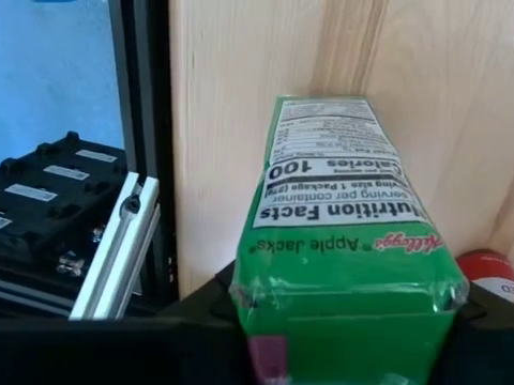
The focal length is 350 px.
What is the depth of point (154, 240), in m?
0.224
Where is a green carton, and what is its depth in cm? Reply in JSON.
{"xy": [349, 287], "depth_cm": 5.3}
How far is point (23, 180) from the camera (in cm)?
33.6
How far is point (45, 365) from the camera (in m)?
0.034
